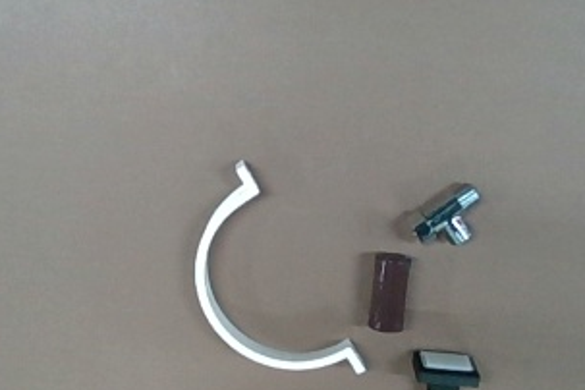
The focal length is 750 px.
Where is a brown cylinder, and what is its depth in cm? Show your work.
Location: (389, 294)
Endpoints: (385, 331), (393, 252)
Size in the image = √((393 - 385)² + (331 - 252)²) = 79 px
True size ≈ 6.5 cm
Depth = focal length · true size / size in the image = 750 · 6.5 / 79 = 61.7 cm
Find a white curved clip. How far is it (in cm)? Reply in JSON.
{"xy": [336, 352], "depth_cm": 61.8}
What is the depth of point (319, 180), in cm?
60.7
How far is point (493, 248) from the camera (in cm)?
61.1
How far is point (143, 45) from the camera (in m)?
0.592
